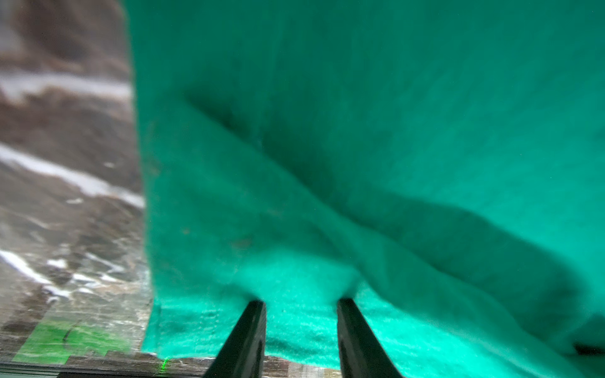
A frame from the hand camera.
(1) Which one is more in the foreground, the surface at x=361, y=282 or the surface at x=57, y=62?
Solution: the surface at x=57, y=62
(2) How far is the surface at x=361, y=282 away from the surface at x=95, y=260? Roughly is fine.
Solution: 9 centimetres
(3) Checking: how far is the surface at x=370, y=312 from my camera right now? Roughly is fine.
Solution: 9 centimetres
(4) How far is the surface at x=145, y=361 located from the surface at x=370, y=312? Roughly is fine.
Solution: 23 centimetres
